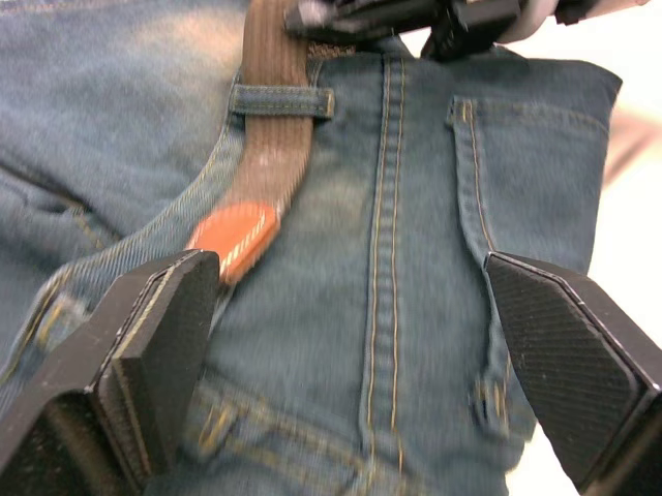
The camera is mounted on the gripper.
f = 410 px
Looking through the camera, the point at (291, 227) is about 6 inches away.
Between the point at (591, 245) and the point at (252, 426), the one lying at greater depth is the point at (591, 245).
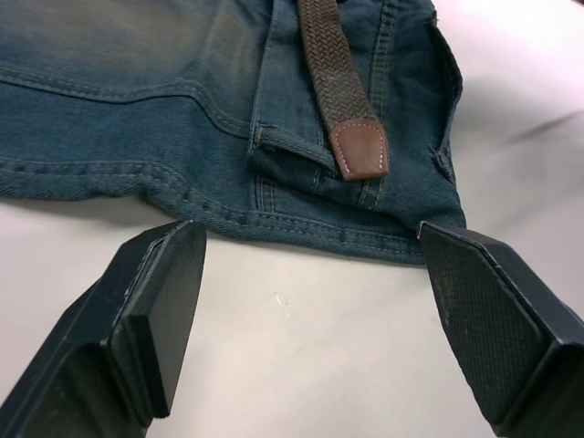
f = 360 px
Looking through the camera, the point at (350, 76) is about 8 inches away.
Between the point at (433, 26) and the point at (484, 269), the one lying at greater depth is the point at (433, 26).
